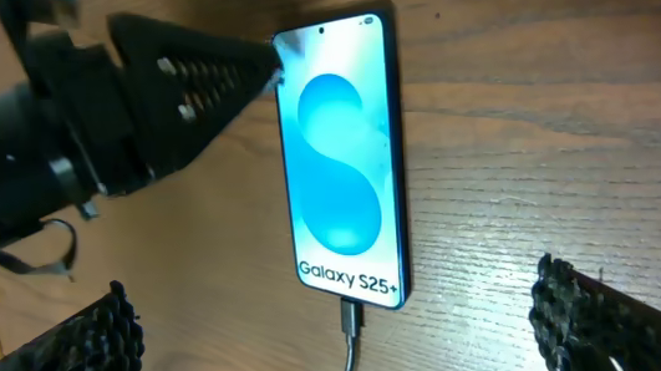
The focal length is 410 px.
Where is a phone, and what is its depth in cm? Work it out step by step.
Position in the image: (340, 113)
Endpoints: (333, 21), (353, 298)
Span in the image = √((353 - 333)² + (298 - 21)²) = 278 px
True span ≈ 15.4 cm
Distance = focal length × true span / span in the image = 410 × 15.4 / 278 = 22.7 cm
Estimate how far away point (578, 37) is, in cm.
15.6
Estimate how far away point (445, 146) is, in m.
0.195
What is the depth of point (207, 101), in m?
0.184
